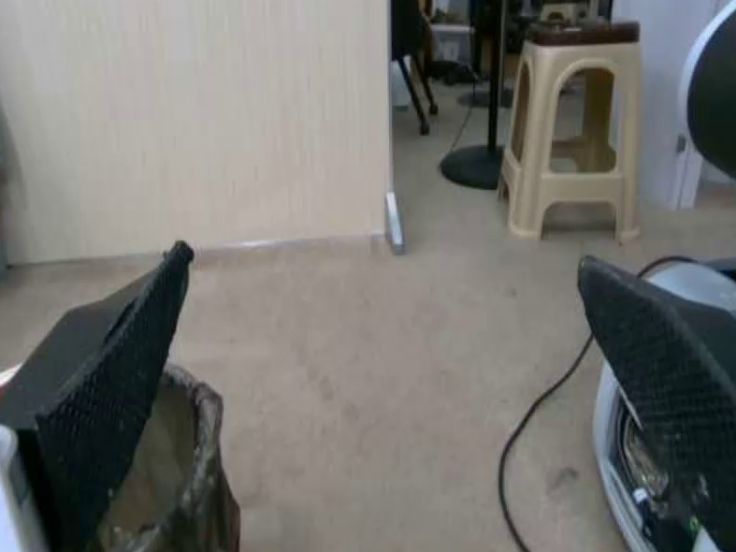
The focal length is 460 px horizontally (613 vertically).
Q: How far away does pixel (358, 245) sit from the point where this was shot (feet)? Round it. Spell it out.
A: five feet
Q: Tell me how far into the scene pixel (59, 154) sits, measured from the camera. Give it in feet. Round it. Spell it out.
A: four feet
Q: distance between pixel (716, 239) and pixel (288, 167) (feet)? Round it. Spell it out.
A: four feet
